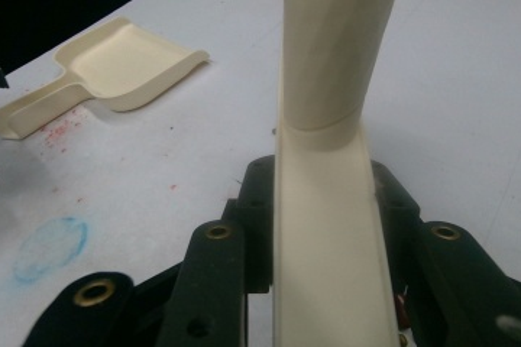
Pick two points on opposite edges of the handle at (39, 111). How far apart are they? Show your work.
Physical span ~ 3.1 cm
Endpoints: (30, 94), (45, 123)
Span in the image = sqrt((45 - 30)**2 + (123 - 94)**2) = 33 px
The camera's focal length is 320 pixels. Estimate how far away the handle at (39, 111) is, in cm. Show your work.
Depth = focal length * physical span / span in the image = 320 * 3.1 / 33 = 30.1 cm
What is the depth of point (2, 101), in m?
0.336
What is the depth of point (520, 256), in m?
0.146
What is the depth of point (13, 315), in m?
0.177
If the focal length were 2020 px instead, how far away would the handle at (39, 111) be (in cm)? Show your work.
Depth = focal length * physical span / span in the image = 2020 * 3.1 / 33 = 189.8 cm
